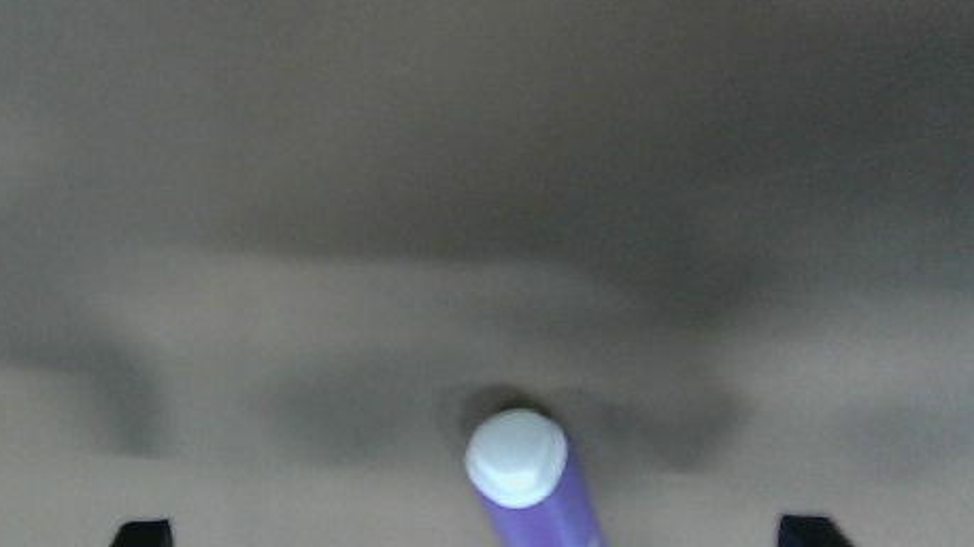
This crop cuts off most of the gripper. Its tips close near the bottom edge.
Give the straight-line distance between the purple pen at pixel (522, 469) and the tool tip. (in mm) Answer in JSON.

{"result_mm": 24}

